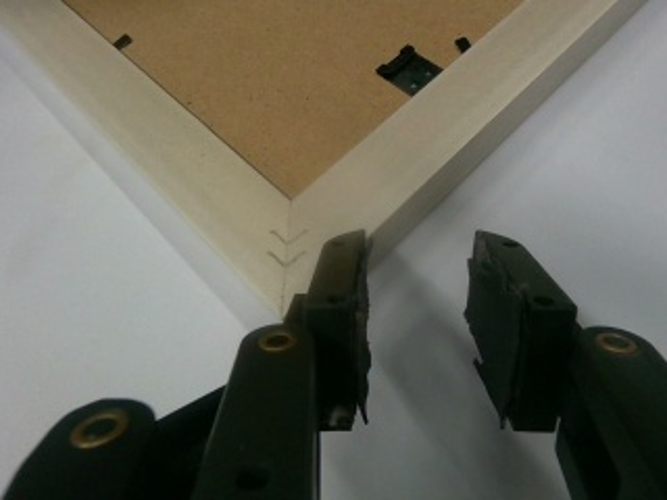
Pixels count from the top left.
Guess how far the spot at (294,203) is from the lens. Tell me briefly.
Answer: The spot at (294,203) sits 0.101 metres from the camera.
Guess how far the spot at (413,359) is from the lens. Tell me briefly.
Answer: The spot at (413,359) sits 0.117 metres from the camera.
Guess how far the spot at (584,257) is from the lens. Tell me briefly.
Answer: The spot at (584,257) sits 0.120 metres from the camera.
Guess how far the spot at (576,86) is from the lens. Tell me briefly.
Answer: The spot at (576,86) sits 0.146 metres from the camera.
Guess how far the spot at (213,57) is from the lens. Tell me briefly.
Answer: The spot at (213,57) sits 0.156 metres from the camera.
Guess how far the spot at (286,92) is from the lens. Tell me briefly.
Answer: The spot at (286,92) sits 0.138 metres from the camera.
